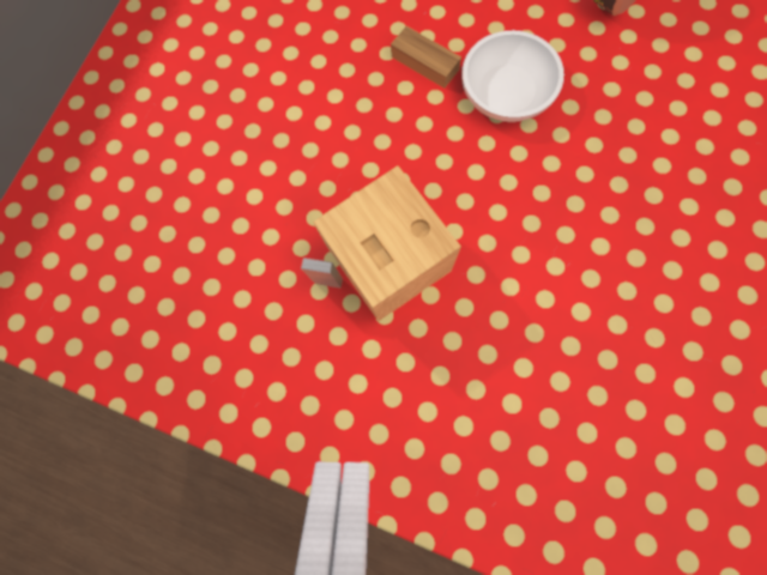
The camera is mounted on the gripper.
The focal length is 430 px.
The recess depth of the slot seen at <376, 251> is 10mm.
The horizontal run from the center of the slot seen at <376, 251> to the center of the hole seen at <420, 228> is 39mm.
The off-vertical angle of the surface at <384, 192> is 90°.
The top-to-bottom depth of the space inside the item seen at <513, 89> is 23mm.
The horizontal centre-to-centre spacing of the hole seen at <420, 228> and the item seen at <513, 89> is 204mm.
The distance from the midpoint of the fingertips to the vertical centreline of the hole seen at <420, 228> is 151mm.
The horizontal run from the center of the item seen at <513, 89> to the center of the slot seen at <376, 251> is 238mm.
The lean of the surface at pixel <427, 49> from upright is 90°.
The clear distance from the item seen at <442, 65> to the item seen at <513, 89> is 8mm.
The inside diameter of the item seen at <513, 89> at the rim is 90mm.
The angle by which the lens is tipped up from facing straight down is 13°.
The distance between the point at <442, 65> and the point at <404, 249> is 228mm.
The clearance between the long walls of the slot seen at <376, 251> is 14mm.
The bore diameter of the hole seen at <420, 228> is 16mm.
